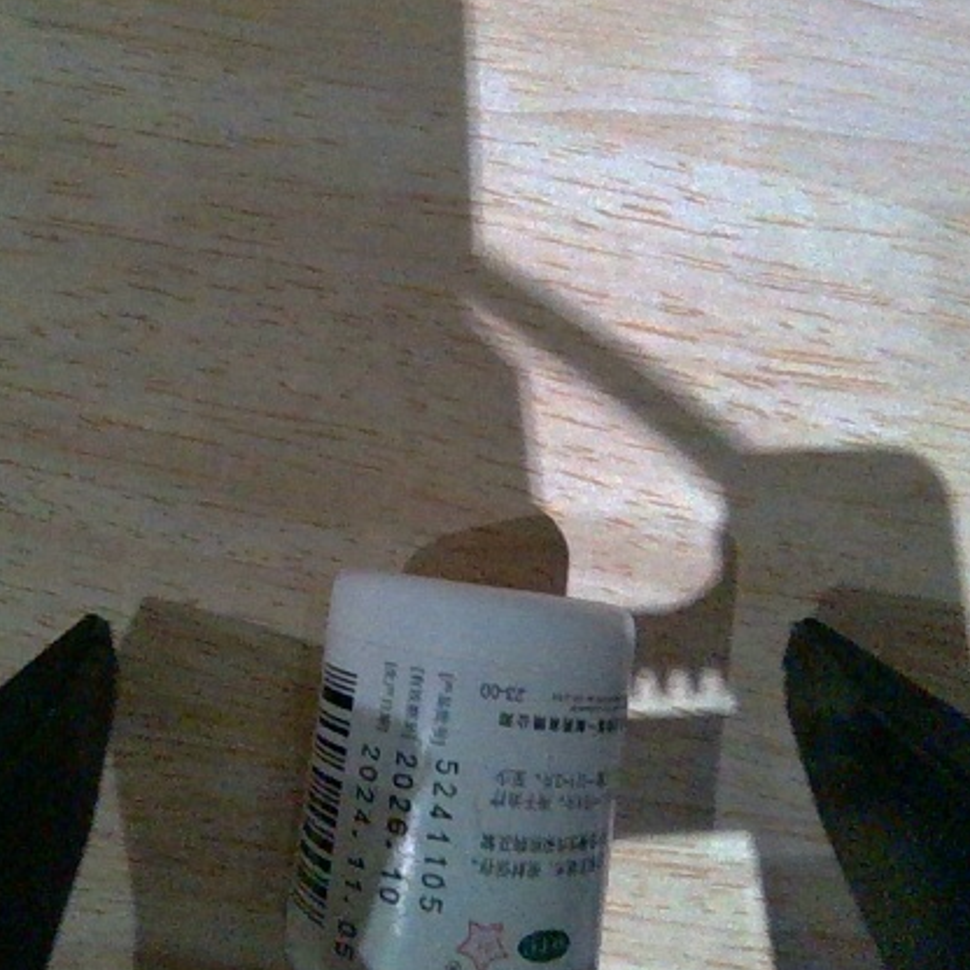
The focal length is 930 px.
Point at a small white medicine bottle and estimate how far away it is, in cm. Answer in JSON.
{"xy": [460, 800], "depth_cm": 8.0}
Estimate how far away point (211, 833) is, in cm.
10.2
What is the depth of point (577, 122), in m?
0.116
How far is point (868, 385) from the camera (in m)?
0.116
